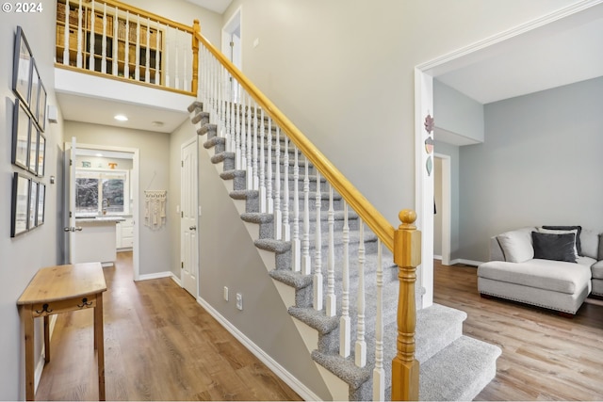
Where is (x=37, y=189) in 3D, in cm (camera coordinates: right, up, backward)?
(-170, 7, -186)

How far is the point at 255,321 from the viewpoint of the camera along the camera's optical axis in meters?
2.50

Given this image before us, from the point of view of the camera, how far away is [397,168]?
245cm

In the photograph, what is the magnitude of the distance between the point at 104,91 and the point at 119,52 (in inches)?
66.6

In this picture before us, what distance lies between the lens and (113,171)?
7781 mm

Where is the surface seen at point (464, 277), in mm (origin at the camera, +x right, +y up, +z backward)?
(2715, -1275, -4820)

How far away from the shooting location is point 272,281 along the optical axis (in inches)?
88.8

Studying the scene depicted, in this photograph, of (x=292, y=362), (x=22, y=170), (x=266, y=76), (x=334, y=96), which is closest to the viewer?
(x=22, y=170)

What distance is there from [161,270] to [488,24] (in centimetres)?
528

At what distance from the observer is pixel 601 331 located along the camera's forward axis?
9.28 feet

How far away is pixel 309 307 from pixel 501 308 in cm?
295

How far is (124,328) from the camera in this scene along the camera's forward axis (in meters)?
2.98

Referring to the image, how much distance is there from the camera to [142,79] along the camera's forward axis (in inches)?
184

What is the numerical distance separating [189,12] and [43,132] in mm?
4468

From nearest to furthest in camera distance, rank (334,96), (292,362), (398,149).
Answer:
(292,362) < (398,149) < (334,96)

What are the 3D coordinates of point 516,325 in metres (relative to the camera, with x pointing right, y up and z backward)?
(2.23, -1.29, -2.99)

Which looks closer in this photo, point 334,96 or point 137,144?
point 334,96

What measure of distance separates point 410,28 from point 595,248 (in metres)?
4.25

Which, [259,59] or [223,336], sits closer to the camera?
[223,336]

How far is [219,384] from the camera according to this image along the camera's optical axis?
2.07 metres

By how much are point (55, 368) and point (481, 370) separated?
3.11 meters

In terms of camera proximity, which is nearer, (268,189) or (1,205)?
(1,205)

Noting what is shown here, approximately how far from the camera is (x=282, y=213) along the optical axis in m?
2.17
